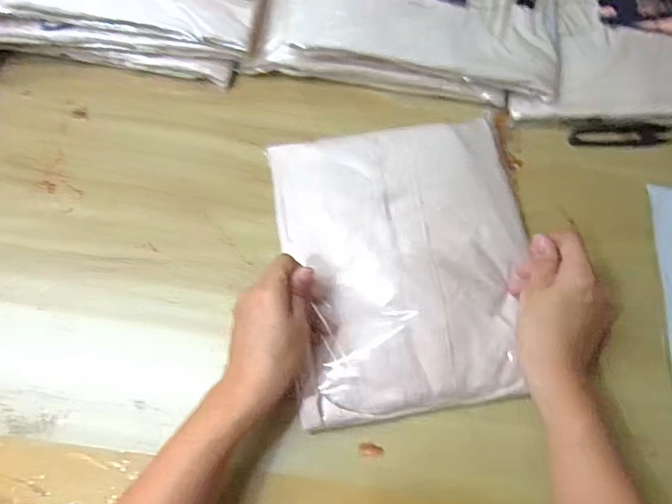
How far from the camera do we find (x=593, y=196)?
1.504 ft

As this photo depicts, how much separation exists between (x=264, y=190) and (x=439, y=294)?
193mm

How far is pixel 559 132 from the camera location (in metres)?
0.483

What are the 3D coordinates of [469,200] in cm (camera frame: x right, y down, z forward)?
(11.4, -4.4, 42.7)

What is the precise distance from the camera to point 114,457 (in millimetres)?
384

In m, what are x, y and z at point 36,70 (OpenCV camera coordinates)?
(-0.312, -0.189, 0.521)

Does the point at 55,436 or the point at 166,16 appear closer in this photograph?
the point at 55,436

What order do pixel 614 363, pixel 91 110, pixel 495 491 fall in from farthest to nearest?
pixel 91 110
pixel 614 363
pixel 495 491

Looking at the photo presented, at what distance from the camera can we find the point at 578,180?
1.532 feet

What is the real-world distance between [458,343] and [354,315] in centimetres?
8.3

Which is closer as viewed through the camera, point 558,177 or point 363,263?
point 363,263

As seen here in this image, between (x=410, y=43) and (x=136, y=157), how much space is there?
283mm

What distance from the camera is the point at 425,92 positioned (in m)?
0.494

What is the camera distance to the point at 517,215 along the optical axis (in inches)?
17.11

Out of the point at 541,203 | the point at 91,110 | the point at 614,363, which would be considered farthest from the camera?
the point at 91,110

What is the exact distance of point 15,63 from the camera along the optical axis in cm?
52.8

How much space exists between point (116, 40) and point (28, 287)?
0.790 ft

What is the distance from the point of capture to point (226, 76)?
0.501m

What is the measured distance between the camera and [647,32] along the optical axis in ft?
1.613

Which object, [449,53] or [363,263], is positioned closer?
[363,263]

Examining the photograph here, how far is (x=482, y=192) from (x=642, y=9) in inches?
10.92

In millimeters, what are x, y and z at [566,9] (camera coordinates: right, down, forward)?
(236, -248, 513)

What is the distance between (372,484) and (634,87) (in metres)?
0.429
